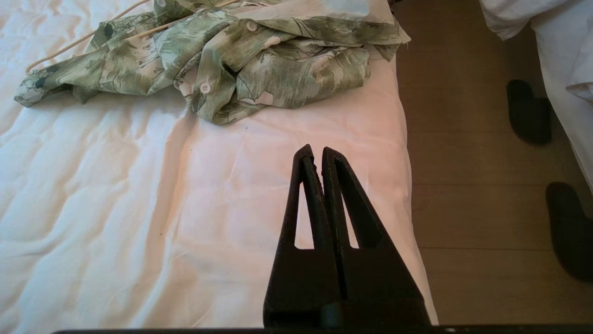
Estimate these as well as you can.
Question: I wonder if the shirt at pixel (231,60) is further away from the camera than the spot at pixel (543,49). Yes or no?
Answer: No

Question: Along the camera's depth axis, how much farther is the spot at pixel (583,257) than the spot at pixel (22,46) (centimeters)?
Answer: About 31.6 centimeters

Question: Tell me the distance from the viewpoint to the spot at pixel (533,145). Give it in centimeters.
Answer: About 101.0 centimeters

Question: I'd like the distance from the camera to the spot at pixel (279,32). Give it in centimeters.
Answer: About 35.1 centimeters

